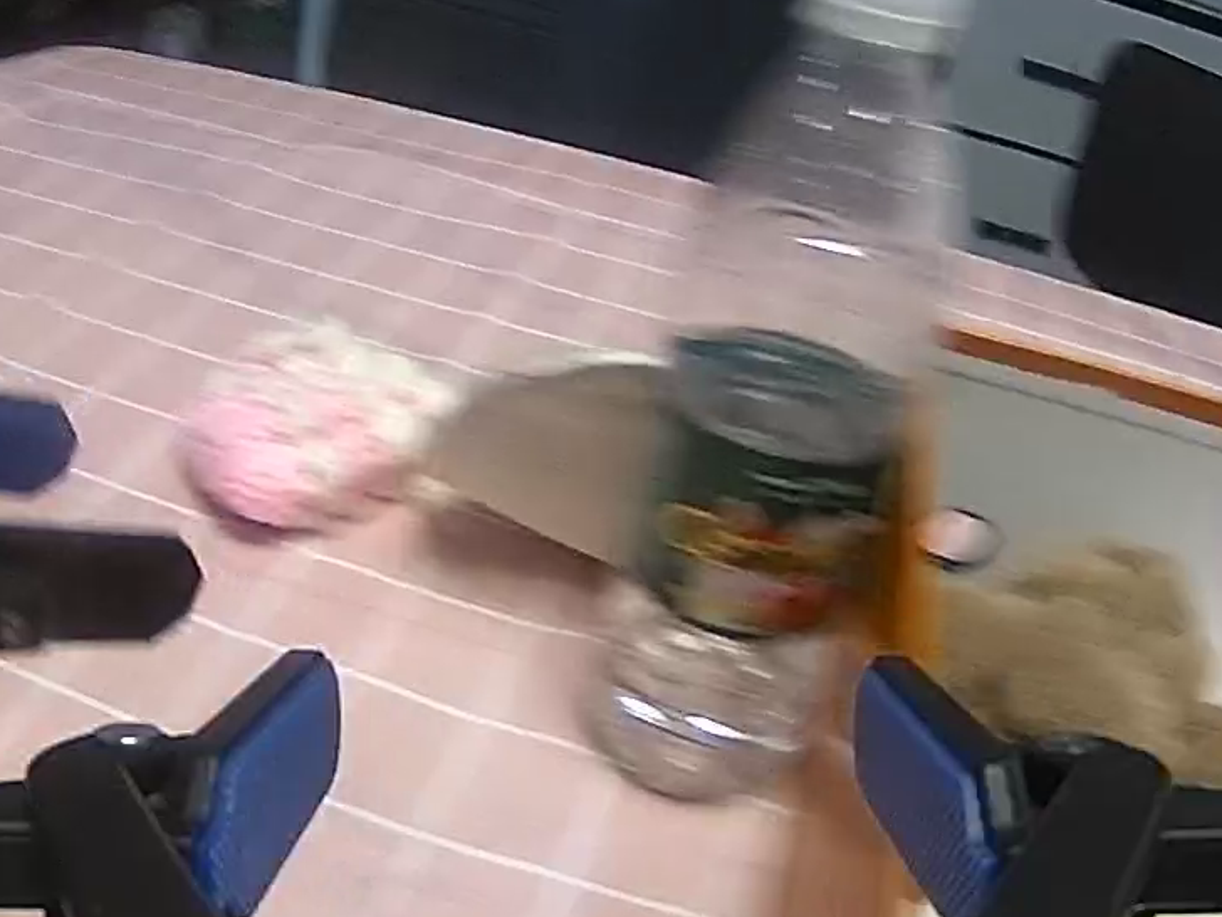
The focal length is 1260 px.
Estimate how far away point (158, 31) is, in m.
3.13
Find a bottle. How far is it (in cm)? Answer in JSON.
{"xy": [821, 235], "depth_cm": 27.0}
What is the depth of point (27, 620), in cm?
15.3
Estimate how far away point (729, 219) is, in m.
0.28
